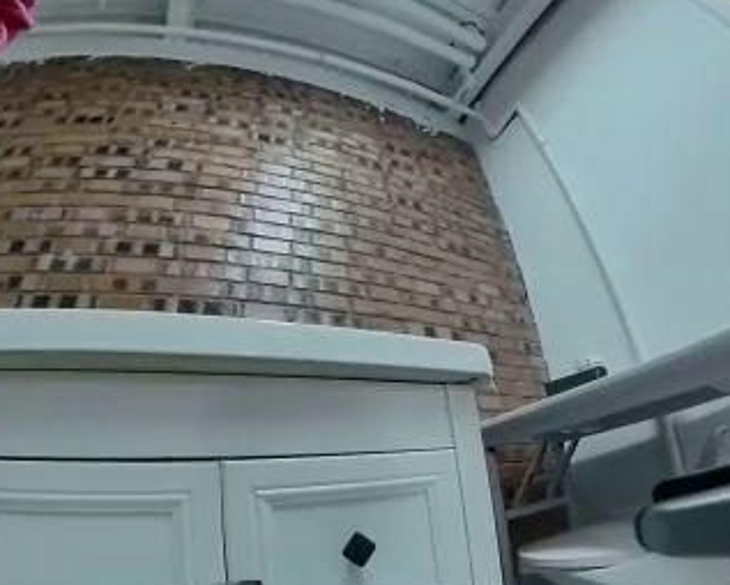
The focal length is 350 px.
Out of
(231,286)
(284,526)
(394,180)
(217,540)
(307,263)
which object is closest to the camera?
(217,540)

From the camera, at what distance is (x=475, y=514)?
36.6 centimetres

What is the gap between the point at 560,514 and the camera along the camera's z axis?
84.0 cm

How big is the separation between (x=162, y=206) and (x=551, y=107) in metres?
1.577

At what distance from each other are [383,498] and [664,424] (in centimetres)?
96.6

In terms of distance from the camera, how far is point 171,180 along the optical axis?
1061 millimetres

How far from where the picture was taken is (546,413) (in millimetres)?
588

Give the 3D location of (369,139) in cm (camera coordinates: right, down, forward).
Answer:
(1.7, -66.6, 153.6)

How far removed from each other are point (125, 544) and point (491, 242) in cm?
151.3

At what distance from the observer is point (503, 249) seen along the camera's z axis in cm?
146.8

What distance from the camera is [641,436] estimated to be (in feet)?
2.672

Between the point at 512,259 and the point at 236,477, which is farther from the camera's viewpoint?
the point at 512,259

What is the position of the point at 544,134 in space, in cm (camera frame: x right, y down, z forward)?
(76.4, -73.1, 145.7)

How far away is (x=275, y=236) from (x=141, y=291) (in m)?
0.411

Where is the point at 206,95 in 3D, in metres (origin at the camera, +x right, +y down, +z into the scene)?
(-0.627, -0.825, 1.355)

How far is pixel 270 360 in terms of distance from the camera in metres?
0.358

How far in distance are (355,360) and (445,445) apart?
166 mm

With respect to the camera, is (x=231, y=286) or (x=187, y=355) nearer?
(x=187, y=355)

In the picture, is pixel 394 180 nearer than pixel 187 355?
No

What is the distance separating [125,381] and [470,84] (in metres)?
1.943

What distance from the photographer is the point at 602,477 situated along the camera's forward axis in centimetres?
86.9

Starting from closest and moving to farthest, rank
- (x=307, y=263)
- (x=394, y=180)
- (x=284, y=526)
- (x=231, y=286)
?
1. (x=284, y=526)
2. (x=231, y=286)
3. (x=307, y=263)
4. (x=394, y=180)

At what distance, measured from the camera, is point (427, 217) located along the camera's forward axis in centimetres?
137.8
